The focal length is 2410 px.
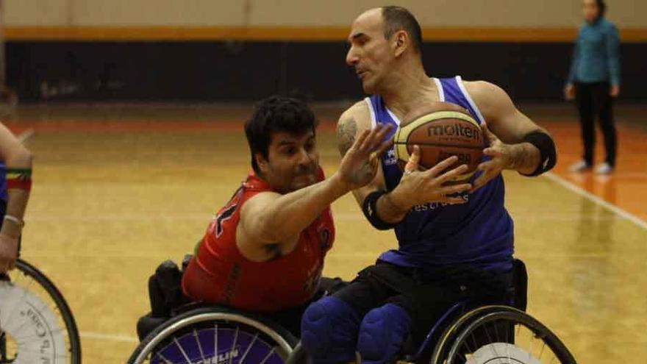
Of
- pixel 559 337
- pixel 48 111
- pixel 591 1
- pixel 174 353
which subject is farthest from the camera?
pixel 48 111

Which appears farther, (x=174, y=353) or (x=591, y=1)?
(x=591, y=1)

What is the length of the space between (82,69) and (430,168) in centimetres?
2898

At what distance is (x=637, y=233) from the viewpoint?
16.5 m

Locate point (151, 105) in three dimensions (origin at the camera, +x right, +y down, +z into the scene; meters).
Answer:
(-2.57, -1.14, 36.00)

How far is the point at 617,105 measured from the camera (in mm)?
36750

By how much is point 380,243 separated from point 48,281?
7.57 m

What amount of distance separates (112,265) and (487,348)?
25.1 ft

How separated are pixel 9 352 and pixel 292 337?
2.98m

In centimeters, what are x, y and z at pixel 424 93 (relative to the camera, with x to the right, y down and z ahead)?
(32, -28, 768)

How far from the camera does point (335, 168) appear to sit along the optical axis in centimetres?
2297

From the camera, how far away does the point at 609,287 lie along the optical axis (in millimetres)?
13156

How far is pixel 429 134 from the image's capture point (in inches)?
267

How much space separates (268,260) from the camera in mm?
7391

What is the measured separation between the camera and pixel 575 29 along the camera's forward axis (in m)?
35.8

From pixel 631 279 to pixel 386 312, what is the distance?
677 centimetres

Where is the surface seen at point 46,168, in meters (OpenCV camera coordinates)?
(-2.61, -0.12, 22.77)

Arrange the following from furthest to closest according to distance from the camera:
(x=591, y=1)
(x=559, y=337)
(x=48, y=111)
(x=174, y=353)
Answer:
1. (x=48, y=111)
2. (x=591, y=1)
3. (x=559, y=337)
4. (x=174, y=353)

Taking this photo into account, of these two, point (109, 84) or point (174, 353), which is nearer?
point (174, 353)

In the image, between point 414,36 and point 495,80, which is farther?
point 495,80

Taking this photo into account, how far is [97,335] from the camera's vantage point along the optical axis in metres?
11.2

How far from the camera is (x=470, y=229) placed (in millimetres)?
7457

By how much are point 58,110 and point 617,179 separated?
1478 centimetres
